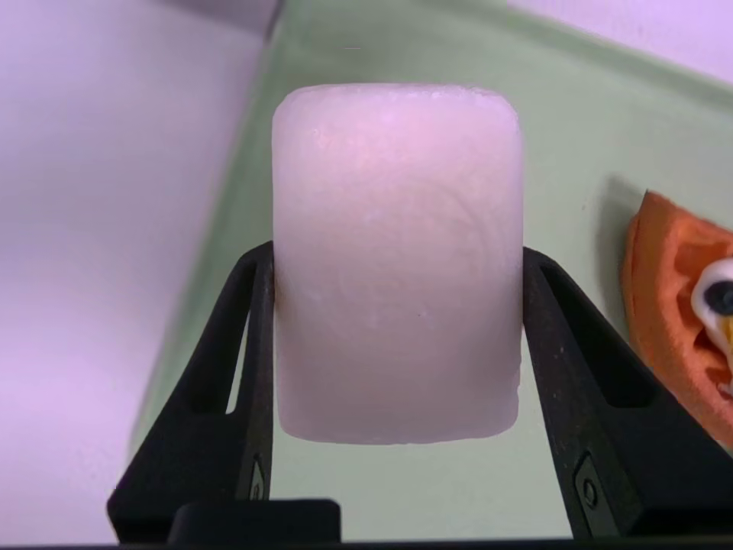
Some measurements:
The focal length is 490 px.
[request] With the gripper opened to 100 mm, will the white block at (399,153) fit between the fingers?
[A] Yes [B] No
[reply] [A] Yes
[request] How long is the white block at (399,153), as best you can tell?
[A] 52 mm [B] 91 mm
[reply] [B] 91 mm
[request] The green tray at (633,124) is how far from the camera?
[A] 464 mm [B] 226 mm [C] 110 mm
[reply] [B] 226 mm
